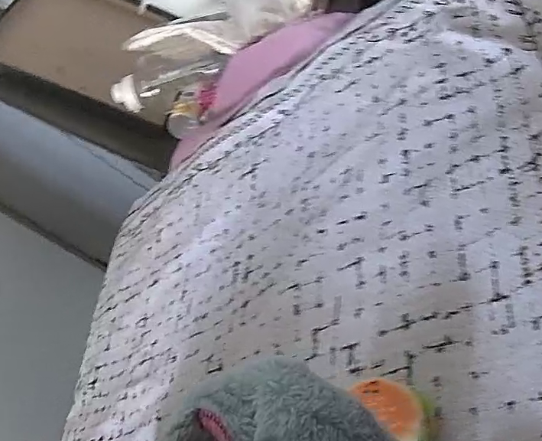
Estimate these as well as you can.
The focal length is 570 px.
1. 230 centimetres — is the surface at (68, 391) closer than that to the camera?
yes
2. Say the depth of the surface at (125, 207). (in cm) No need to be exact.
172 centimetres
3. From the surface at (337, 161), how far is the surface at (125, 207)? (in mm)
1323 millimetres
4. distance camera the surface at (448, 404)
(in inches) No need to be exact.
11 inches
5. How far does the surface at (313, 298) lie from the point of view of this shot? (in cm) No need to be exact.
42 centimetres
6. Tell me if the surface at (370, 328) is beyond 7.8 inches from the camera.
yes
